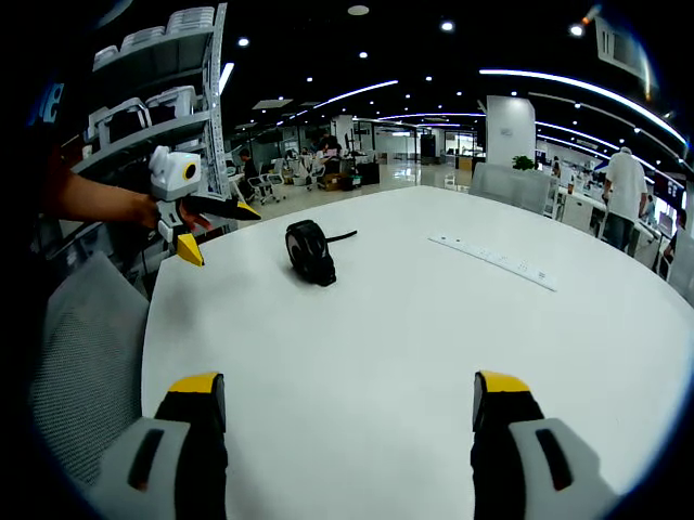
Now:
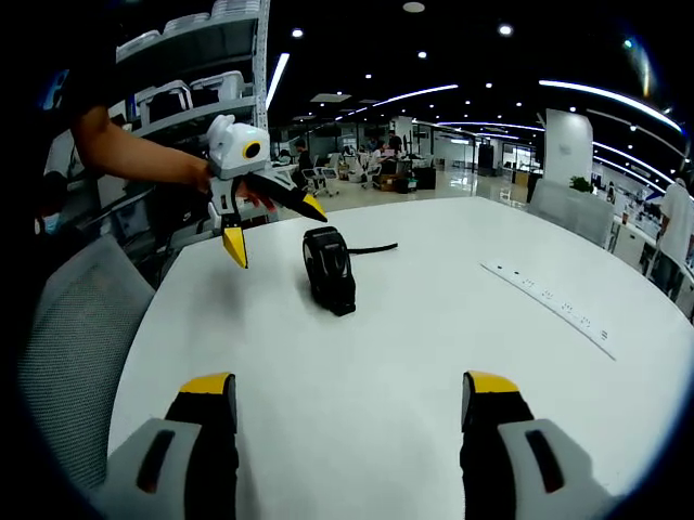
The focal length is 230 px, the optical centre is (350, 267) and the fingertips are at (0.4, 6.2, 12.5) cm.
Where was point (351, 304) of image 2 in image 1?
[333, 275]
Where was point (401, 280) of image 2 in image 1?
[367, 262]
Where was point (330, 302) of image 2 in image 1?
[316, 277]
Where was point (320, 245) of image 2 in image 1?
[304, 233]
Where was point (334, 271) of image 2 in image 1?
[317, 251]
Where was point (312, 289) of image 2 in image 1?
[298, 272]
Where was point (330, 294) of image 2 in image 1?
[315, 270]
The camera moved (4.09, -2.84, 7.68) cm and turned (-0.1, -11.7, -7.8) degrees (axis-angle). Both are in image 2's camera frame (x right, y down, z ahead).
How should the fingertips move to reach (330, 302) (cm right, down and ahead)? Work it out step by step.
Same point in image 1: (316, 277)
Lens distortion: small
Without the rotation = (316, 277) rotated by (0.1, 11.7, 7.8) degrees = (362, 275)
Parallax in x = 362 - 330 = 32 px
Pixels from centre = 362 - 350 = 12 px
Depth = (focal length * move right - pixels from centre * move ahead) / parallax = (230 * 4.09 - 12 * 7.68) / 32 = (940.7 - 92.16) / 32 = 848.54 / 32 = 26.5 cm
Right of the camera = (x - centre x) * depth / focal length = (330 - 350) * 26.5 / 230 = -2.3 cm
Down from the camera = (y - centre y) * depth / focal length = (302 - 267) * 26.5 / 230 = 4.0 cm
From the fingertips = (right, down, depth) - fingertips = (-2.3, 4.0, 26.5) - (0.4, 6.2, 12.5) = (-2.7, -2.2, 14.0) cm
Between the fingers? no
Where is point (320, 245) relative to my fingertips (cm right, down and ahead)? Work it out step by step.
Same point in image 1: (304, 233)
Lens distortion: small
Without the rotation = (304, 233) rotated by (0.1, 11.7, 7.8) degrees = (356, 231)
Parallax in x = 356 - 320 = 36 px
Pixels from centre = 356 - 350 = 6 px
Depth = (focal length * move right - pixels from centre * move ahead) / parallax = (230 * 4.09 - 6 * 7.68) / 36 = (940.7 - 46.08) / 36 = 894.62 / 36 = 24.9 cm
Right of the camera = (x - centre x) * depth / focal length = (320 - 350) * 24.9 / 230 = -3.2 cm
Down from the camera = (y - centre y) * depth / focal length = (245 - 267) * 24.9 / 230 = -2.4 cm
From the fingertips = (right, down, depth) - fingertips = (-3.2, -2.4, 24.9) - (0.4, 6.2, 12.5) = (-3.6, -8.6, 12.4) cm
Between the fingers? no
